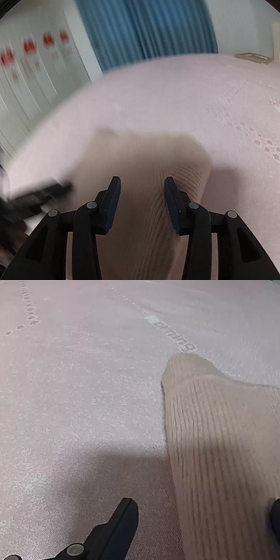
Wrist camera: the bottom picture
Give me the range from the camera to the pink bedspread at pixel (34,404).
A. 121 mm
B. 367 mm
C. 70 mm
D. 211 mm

D

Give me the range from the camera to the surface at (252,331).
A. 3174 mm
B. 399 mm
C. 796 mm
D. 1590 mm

B

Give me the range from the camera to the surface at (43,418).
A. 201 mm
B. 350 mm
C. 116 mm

A

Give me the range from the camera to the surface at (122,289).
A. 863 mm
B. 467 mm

B

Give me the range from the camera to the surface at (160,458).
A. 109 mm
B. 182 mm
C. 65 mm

B

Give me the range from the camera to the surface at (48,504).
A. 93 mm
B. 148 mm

B

